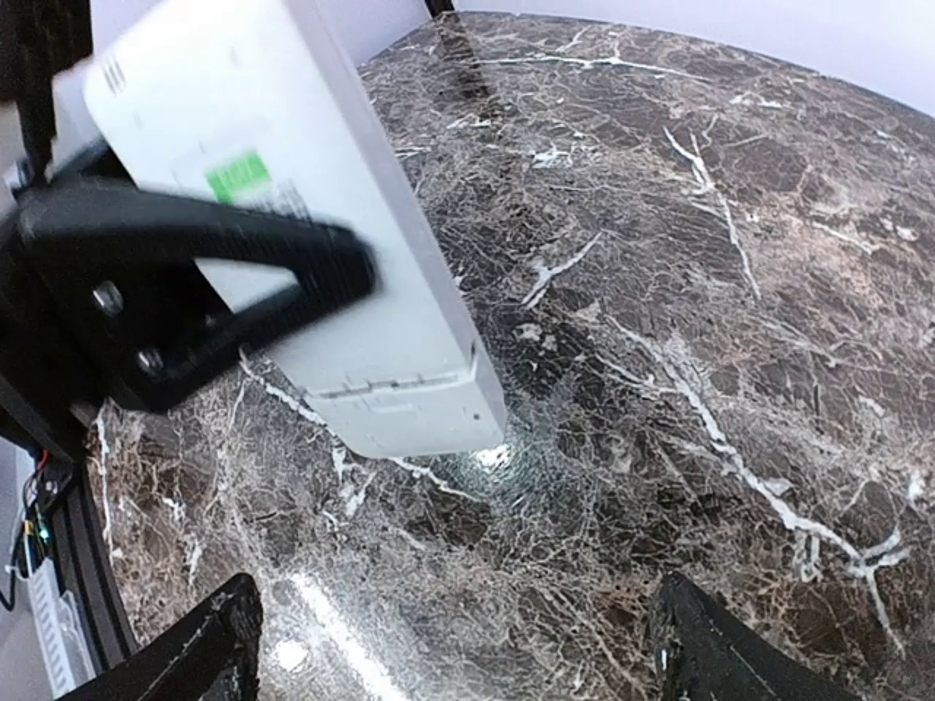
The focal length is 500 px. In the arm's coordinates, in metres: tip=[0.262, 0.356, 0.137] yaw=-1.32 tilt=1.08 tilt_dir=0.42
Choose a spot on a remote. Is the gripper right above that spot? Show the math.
Remote: pixel (373, 329)
Going straight down, the gripper lands at: (548, 628)
Gap right in the image ≈ -0.015 m
Gap up in the image ≈ 0.062 m
Image right, in the arm's axes = (cos(yaw), sin(yaw)) = (cos(-1.32), sin(-1.32)) = (0.248, -0.969)
Image up, in the arm's axes = (-sin(yaw), cos(yaw)) = (0.969, 0.248)
Move = gap right × image right + gap up × image up = -0.015 × (0.248, -0.969) + 0.062 × (0.969, 0.248) = (0.056, 0.030) m
Goal = tip + move = (0.262, 0.356) + (0.056, 0.030) = (0.318, 0.386) m
Length of the move = √(0.056² + 0.030²) = 0.064 m
Lined up (within 0.02 m)? 0.064 ≥ 0.02, so no
